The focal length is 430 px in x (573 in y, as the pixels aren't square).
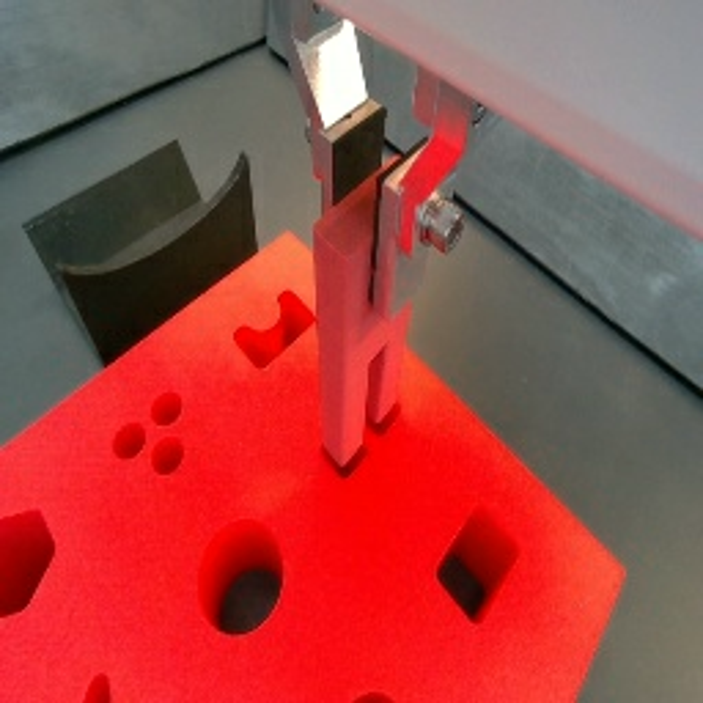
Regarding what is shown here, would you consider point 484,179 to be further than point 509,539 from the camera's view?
Yes

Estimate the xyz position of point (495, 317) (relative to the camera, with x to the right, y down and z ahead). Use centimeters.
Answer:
(11.4, -2.1, 32.0)

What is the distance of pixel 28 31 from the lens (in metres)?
0.363

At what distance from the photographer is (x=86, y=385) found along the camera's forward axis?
0.216 meters

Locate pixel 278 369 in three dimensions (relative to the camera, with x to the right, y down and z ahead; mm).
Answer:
(-34, 6, 228)

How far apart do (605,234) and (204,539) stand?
0.318 meters

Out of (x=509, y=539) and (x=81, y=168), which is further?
(x=81, y=168)

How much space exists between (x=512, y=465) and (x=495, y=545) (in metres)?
0.030

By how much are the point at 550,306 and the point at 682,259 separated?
8.6 centimetres

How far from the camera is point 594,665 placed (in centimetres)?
21.4

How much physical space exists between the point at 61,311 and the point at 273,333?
171 millimetres

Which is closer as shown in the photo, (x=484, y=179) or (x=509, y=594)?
(x=509, y=594)

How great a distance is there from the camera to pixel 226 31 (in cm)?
46.7

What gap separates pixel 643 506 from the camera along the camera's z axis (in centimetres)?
25.5

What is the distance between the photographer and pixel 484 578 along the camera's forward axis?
216 millimetres

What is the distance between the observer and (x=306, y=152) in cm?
40.6

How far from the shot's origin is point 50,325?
296 mm

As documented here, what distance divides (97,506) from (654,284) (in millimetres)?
362

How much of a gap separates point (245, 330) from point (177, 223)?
146mm

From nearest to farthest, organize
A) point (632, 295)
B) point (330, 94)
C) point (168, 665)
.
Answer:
point (330, 94) < point (168, 665) < point (632, 295)

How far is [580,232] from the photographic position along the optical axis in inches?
12.97

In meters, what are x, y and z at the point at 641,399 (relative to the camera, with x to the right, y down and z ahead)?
(0.204, 0.023, 0.292)

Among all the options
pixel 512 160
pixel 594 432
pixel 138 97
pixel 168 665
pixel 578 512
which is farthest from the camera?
pixel 138 97
